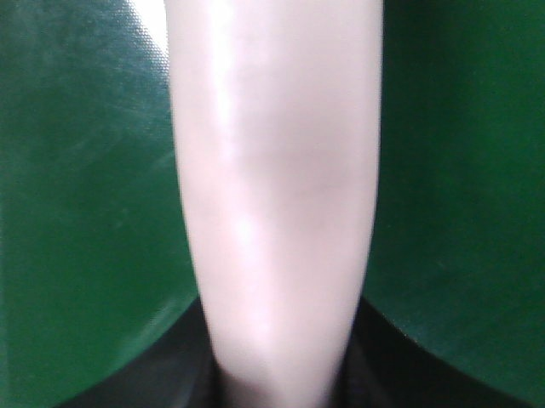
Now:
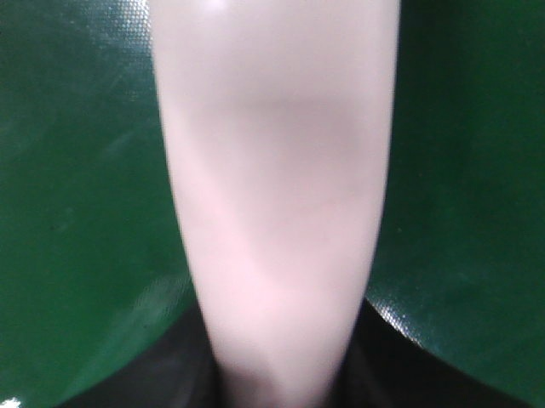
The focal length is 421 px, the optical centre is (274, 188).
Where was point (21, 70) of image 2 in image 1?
[96, 99]
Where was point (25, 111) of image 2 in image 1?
[96, 131]
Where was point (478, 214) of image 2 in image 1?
[450, 213]
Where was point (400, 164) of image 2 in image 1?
[389, 173]
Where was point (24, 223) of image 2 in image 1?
[86, 222]
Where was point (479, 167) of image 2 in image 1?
[449, 176]
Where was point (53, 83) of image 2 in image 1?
[120, 110]
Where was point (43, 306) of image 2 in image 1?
[95, 293]
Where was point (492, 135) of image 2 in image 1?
[458, 151]
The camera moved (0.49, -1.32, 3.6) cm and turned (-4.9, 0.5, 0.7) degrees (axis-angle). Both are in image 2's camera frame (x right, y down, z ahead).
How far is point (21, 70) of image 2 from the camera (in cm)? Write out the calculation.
Match in image 1: (96, 99)
Lens distortion: small
Without the rotation = (96, 99) rotated by (4.9, -0.5, -0.7) degrees = (86, 62)
Disparity in x = 86 - 21 = 65 px
Pixels from centre = 86 - 274 = -188 px
Depth = (focal length × move right - pixels from centre × move ahead) / disparity = (421 × 0.49 - (-188) × 3.6) / 65 = (206.29 - (-676.8)) / 65 = 883.09 / 65 = 13.6 cm
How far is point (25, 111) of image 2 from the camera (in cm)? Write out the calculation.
Match in image 1: (96, 131)
Lens distortion: small
Without the rotation = (96, 131) rotated by (4.9, -0.5, -0.7) degrees = (88, 96)
Disparity in x = 88 - 25 = 63 px
Pixels from centre = 88 - 274 = -186 px
Depth = (focal length × move right - pixels from centre × move ahead) / disparity = (421 × 0.49 - (-186) × 3.6) / 63 = (206.29 - (-669.6)) / 63 = 875.89 / 63 = 13.9 cm
